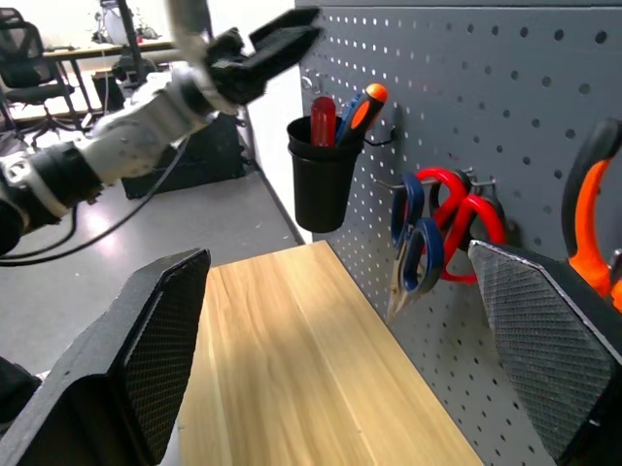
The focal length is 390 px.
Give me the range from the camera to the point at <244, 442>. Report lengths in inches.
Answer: approximately 16.2 inches
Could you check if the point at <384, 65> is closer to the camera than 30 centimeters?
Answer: no
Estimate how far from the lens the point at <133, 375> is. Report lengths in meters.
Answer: approximately 0.062 meters
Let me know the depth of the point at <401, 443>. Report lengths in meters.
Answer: approximately 0.393 meters
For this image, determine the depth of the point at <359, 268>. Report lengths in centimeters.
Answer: approximately 58.9 centimeters
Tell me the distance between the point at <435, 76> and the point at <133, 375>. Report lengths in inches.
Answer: approximately 12.3 inches
